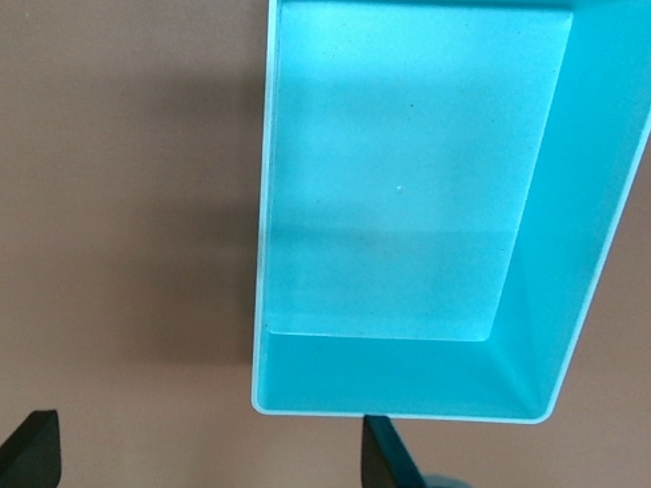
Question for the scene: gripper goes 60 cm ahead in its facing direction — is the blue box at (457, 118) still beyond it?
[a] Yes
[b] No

b

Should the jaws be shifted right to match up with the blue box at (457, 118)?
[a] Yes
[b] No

a

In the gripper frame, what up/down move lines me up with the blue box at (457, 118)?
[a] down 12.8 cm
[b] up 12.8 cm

b

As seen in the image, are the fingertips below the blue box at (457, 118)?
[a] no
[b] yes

b

